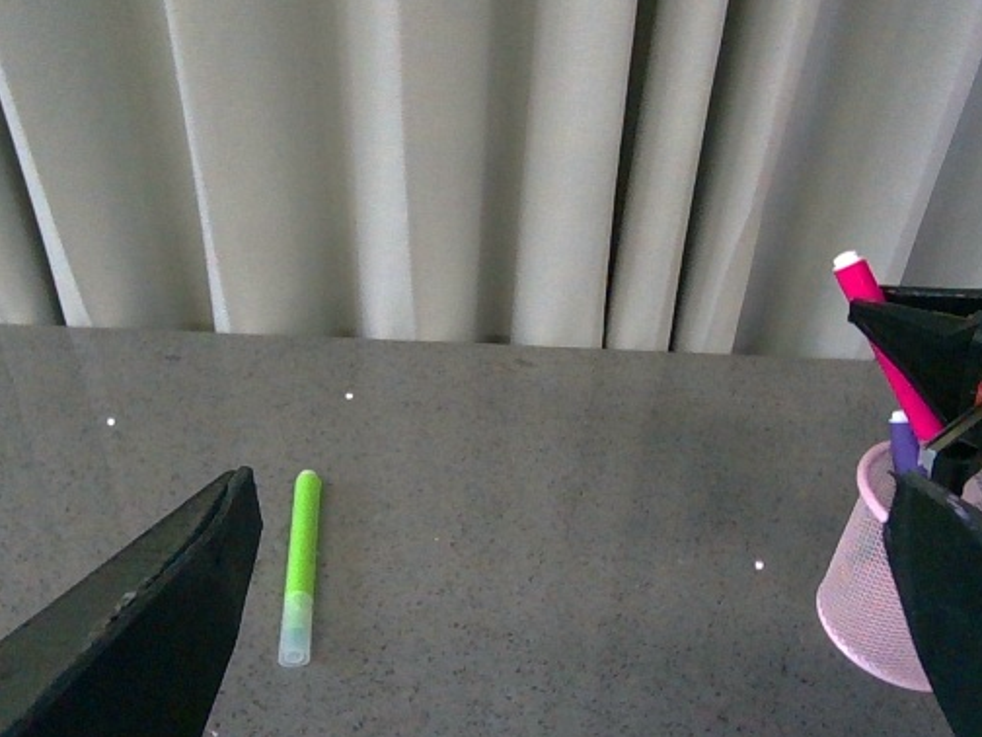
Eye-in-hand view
In this image, is the pink pen at <852, 270> less than 16 centimetres from the tips of the fingers?
No
